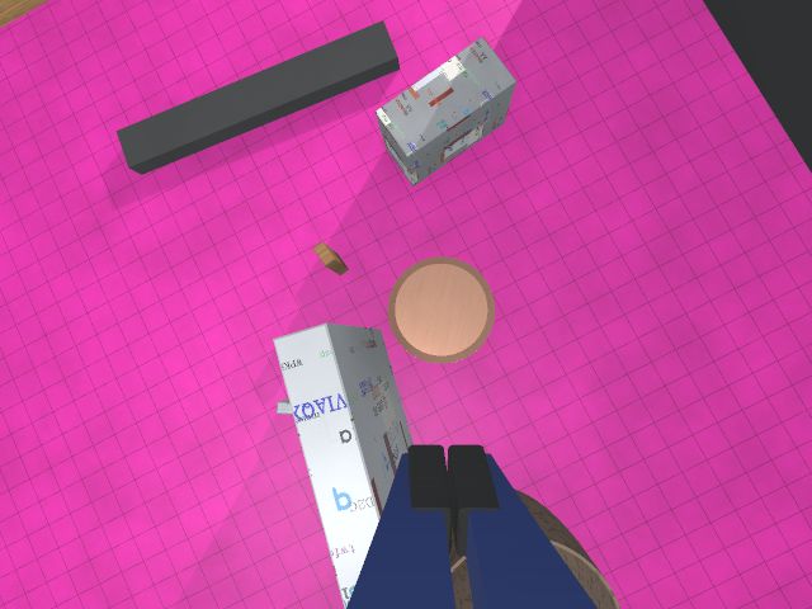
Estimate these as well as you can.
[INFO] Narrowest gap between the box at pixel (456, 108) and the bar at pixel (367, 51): 47 mm
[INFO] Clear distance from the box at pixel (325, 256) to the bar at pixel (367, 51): 122 mm
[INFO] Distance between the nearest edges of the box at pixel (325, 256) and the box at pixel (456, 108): 79 mm
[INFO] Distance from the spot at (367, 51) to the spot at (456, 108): 108 mm
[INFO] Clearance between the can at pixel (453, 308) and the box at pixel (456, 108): 80 mm
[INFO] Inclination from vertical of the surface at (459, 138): 0 degrees
